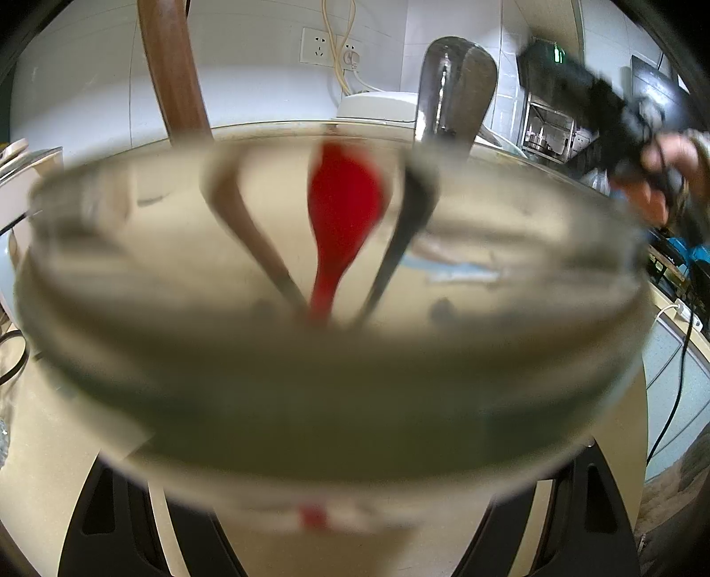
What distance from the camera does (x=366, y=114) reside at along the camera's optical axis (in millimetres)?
404

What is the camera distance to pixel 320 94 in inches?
18.55

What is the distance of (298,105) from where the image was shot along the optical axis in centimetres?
45.5

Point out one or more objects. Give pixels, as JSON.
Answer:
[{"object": "red spoon", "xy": [344, 213]}, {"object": "metal spoon", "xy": [457, 84]}, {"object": "wooden-handled utensil", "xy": [171, 76]}, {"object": "wall socket", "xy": [314, 46]}, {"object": "glass jar", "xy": [337, 382]}]

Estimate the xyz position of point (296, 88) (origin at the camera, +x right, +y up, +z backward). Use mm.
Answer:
(-110, 428, -429)

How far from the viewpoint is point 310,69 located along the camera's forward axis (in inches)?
16.48

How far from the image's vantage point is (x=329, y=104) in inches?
19.74

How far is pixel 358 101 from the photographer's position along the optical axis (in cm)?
40.7

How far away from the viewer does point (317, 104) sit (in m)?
0.481

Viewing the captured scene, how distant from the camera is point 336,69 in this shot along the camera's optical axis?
0.450 metres
